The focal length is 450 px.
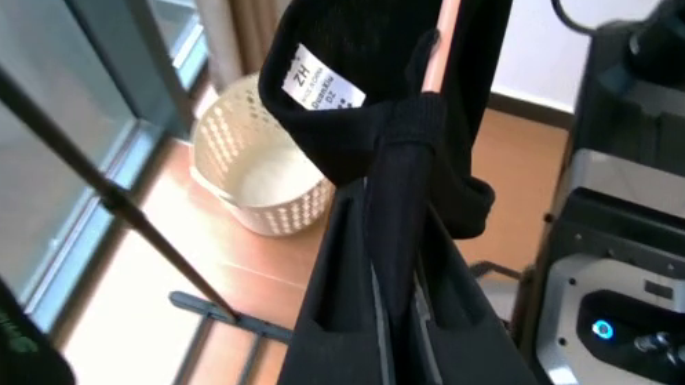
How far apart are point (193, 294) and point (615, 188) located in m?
1.130

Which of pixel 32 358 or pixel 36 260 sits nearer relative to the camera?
pixel 32 358

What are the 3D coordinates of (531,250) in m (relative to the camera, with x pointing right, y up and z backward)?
(0.592, -0.181, -1.388)

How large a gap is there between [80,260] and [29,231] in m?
0.150

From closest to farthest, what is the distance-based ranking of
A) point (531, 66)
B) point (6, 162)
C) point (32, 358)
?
point (32, 358)
point (6, 162)
point (531, 66)

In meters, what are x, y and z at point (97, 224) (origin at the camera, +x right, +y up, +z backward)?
(-0.729, -0.094, -1.329)

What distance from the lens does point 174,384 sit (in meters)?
1.183

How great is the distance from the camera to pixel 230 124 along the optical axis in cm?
133.5

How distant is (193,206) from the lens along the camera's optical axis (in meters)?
1.433

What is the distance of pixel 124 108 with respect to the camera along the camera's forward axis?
4.684 feet

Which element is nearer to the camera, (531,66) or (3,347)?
(3,347)

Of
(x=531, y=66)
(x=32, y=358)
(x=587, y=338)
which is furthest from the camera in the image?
(x=531, y=66)

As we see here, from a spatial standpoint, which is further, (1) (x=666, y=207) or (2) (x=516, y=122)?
(2) (x=516, y=122)

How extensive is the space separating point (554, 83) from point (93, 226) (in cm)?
152.6

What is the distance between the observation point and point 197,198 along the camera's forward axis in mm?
1446

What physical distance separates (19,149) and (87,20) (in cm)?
35.7

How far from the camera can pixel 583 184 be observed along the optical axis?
480 millimetres

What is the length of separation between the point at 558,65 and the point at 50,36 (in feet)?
4.689

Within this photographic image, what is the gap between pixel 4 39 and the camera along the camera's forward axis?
989mm

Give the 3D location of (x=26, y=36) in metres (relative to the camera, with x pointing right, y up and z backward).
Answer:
(-0.719, 0.354, -1.038)

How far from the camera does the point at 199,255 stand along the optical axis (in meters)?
1.353

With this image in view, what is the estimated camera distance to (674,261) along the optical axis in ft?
1.516

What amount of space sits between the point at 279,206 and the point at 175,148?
613mm
